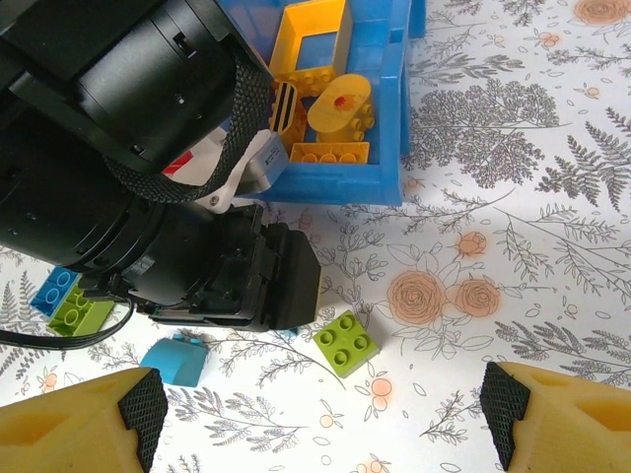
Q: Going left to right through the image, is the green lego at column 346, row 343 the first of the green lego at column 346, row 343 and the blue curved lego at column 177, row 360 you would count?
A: no
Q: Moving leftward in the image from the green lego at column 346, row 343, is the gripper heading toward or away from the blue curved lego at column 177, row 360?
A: toward
